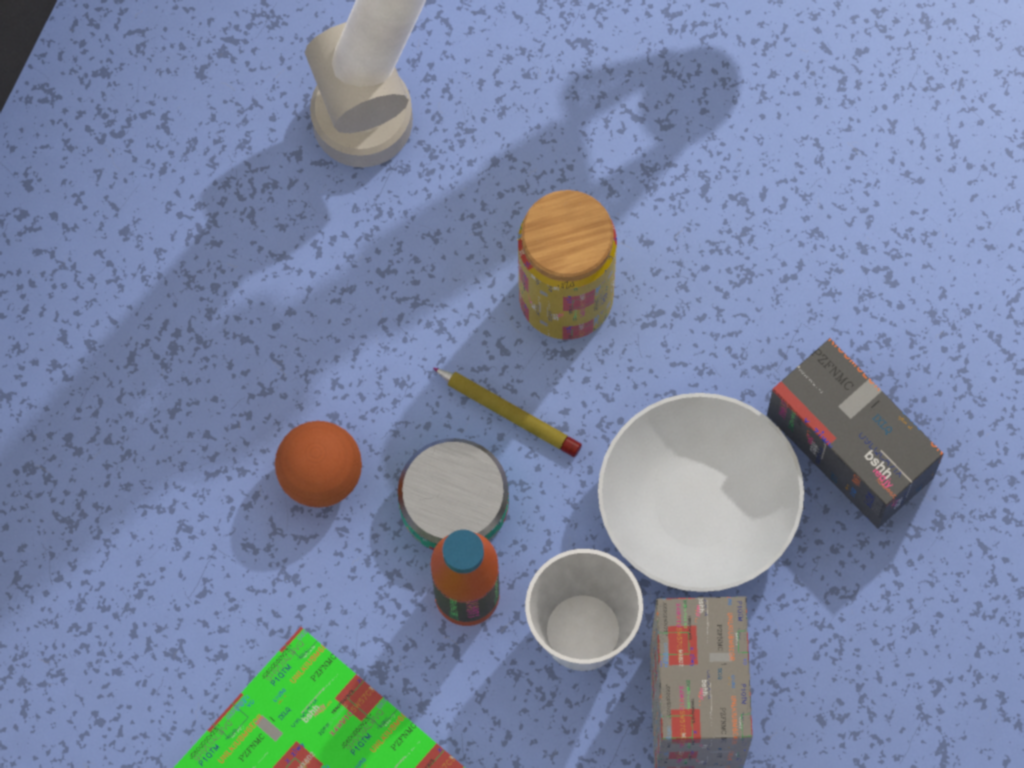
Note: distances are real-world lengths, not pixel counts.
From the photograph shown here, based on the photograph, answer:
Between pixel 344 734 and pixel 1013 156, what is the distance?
0.703 m

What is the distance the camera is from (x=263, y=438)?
2.714 m

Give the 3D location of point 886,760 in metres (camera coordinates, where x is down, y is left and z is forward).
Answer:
(0.284, -0.283, 2.637)

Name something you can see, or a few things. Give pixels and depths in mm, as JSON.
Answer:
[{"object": "cup", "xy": [584, 608], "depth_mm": 2668}, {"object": "bottle", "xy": [465, 578], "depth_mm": 2558}]

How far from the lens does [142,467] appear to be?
270.8 centimetres

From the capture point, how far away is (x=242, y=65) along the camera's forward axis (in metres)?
2.803

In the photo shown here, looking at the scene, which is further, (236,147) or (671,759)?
(236,147)

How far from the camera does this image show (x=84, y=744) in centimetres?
264.6

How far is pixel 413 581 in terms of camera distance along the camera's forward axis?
268.0 centimetres

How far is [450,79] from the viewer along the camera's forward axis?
9.181 feet

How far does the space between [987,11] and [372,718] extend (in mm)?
758

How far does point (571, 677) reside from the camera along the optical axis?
2.657 m

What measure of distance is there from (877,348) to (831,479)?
0.376ft

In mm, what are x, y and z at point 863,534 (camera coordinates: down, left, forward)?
(116, -271, 2687)

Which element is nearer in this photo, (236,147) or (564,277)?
(564,277)

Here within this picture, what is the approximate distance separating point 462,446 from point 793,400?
10.05 inches

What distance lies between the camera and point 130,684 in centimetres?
265.9
